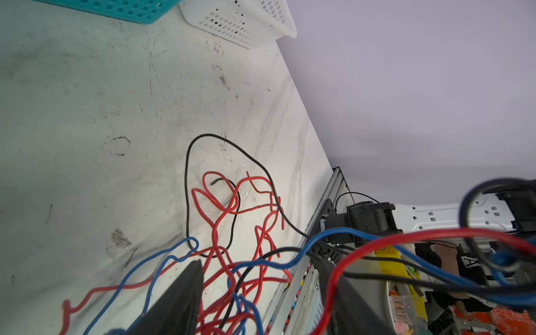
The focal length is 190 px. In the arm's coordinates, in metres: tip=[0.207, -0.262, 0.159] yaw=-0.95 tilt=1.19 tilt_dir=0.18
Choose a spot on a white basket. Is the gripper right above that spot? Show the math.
White basket: at (250, 22)
Spot straight below the gripper: (150, 280)
Error right in the image ≈ 0.035 m
Error up in the image ≈ 0.374 m
Image right, in the arm's axes = (cos(yaw), sin(yaw)) = (cos(-0.95), sin(-0.95)) = (0.582, -0.813)
Image up, in the arm's axes = (-sin(yaw), cos(yaw)) = (0.813, 0.582)
Move = error right × image right + error up × image up = 0.035 × (0.582, -0.813) + 0.374 × (0.813, 0.582) = (0.324, 0.189) m
New position = tip + move = (0.207, -0.262) + (0.324, 0.189) = (0.531, -0.073) m
Distance to move = √(0.324² + 0.189²) = 0.375 m
Lined up (within 0.02 m)? 0.375 ≥ 0.02, so no
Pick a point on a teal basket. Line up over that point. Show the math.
Teal basket: at (142, 12)
Spot straight below the gripper: (150, 280)
Error right in the image ≈ -0.094 m
Error up in the image ≈ 0.253 m
Image right, in the arm's axes = (cos(yaw), sin(yaw)) = (cos(-0.95), sin(-0.95)) = (0.582, -0.813)
Image up, in the arm's axes = (-sin(yaw), cos(yaw)) = (0.813, 0.582)
Move = error right × image right + error up × image up = -0.094 × (0.582, -0.813) + 0.253 × (0.813, 0.582) = (0.151, 0.224) m
New position = tip + move = (0.207, -0.262) + (0.151, 0.224) = (0.358, -0.038) m
Distance to move = √(0.151² + 0.224²) = 0.270 m
Lined up already (within 0.02 m)? 0.270 ≥ 0.02, so no
